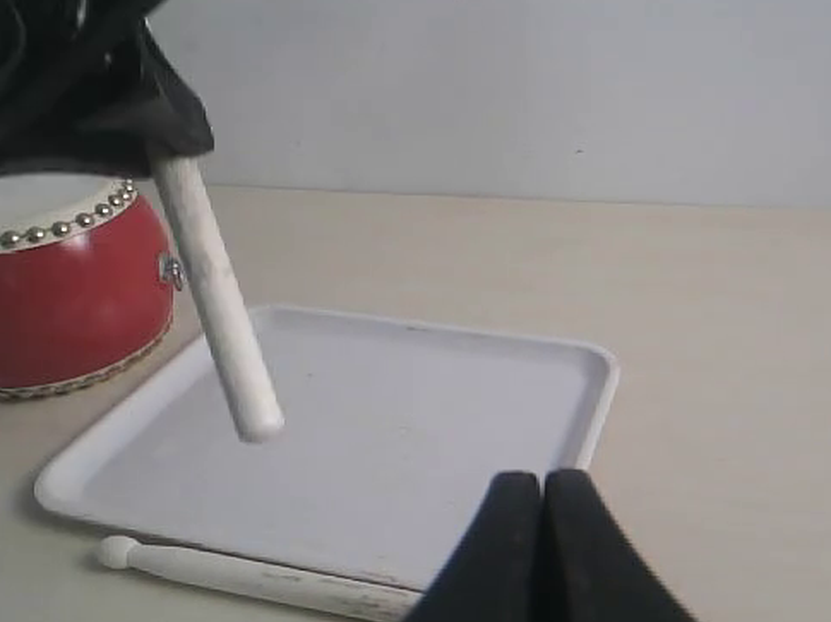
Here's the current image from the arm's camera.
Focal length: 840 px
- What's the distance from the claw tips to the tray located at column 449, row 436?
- My estimate: 32.2 centimetres.
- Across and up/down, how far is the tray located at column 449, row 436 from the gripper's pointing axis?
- You'd move 4.2 centimetres left and 14.8 centimetres down.
